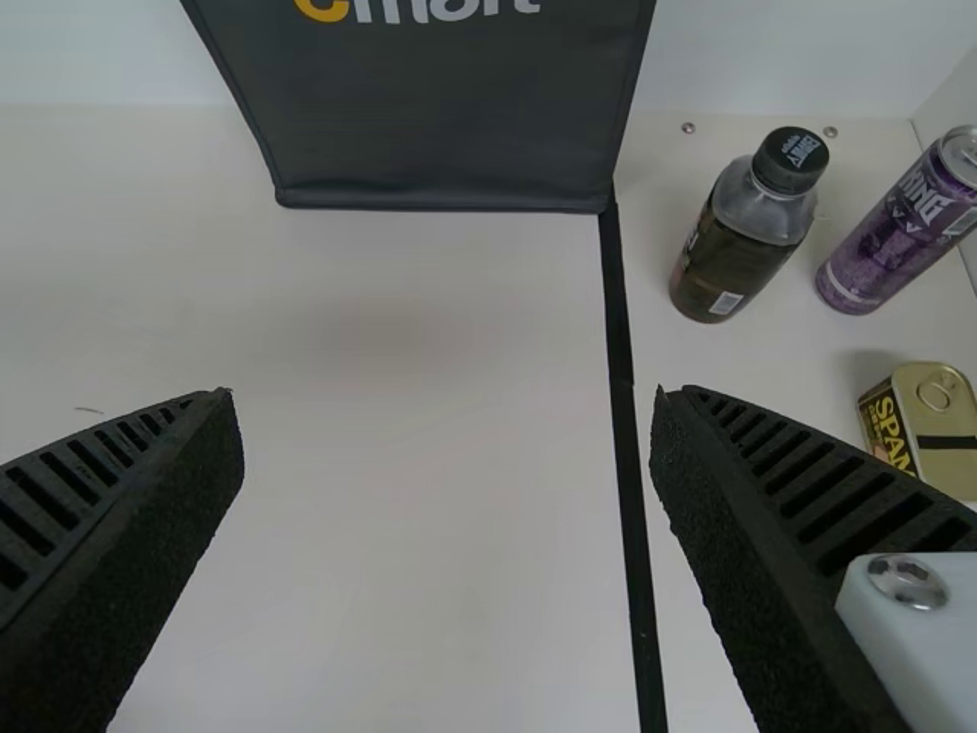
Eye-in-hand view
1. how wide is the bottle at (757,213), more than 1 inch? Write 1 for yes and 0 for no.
1
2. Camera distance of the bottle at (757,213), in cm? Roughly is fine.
The bottle at (757,213) is at a depth of 38 centimeters.
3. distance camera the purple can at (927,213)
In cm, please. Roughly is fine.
The camera is separated from the purple can at (927,213) by 39 centimeters.
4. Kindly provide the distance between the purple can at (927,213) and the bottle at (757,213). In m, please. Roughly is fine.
The straight-line distance between the purple can at (927,213) and the bottle at (757,213) is 0.12 meters.
